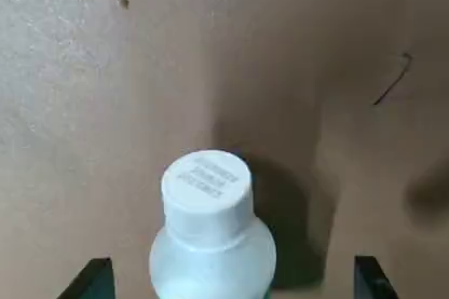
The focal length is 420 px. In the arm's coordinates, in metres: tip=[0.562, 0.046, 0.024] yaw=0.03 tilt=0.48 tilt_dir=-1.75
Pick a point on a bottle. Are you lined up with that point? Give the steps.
Bottle: pixel (211, 276)
Where the gripper would land: (237, 261)
Offset right in the image ≈ -0.006 m
Offset up in the image ≈ 0.013 m (measured parallel to the ground, though from here the point appears below the landing spot)
Image right, in the arm's axes = (cos(yaw), sin(yaw)) = (cos(0.03), sin(0.03)) = (1.000, 0.030)
Image up, in the arm's axes = (-sin(yaw), cos(yaw)) = (-0.030, 1.000)
Move = offset right · image right + offset up · image up = -0.006 · (1.000, 0.030) + 0.013 · (-0.030, 1.000) = (-0.006, 0.013) m
Target = tip + move = (0.562, 0.046) + (-0.006, 0.013) = (0.556, 0.059) m
Distance to move = √((-0.006)² + 0.013²) = 0.014 m
Lined up (within 0.02 m)? 0.014 < 0.02, so yes
